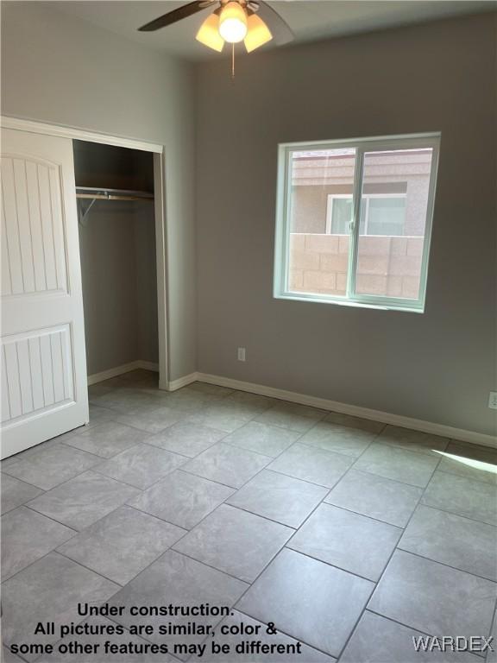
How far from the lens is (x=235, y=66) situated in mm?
3842

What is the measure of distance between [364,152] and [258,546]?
280 centimetres

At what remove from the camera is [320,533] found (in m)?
2.44

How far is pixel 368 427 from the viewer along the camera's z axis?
3.65m

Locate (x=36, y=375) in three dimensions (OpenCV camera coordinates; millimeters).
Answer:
(-1412, 291, 3209)

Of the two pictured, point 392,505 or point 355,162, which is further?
point 355,162

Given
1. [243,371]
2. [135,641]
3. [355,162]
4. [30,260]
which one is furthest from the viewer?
[243,371]

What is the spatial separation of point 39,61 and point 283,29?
1.62 m

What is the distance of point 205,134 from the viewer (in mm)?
4121

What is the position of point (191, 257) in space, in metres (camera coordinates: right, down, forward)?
(-0.51, -0.67, 4.35)

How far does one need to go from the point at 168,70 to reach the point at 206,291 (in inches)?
71.7

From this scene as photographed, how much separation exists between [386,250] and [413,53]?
1306 millimetres

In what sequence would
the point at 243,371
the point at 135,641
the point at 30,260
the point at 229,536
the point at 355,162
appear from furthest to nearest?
1. the point at 243,371
2. the point at 355,162
3. the point at 30,260
4. the point at 229,536
5. the point at 135,641

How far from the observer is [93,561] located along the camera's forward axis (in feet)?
7.22

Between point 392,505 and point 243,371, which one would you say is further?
point 243,371

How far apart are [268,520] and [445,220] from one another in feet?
7.39

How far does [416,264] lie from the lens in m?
3.51

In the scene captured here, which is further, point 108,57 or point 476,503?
point 108,57

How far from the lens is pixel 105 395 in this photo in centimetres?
420

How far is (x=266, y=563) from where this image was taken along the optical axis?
2219 mm

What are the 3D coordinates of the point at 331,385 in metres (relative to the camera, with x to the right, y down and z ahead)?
(0.68, 0.44, 3.95)

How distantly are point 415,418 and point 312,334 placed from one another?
1018 millimetres

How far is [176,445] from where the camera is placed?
131 inches
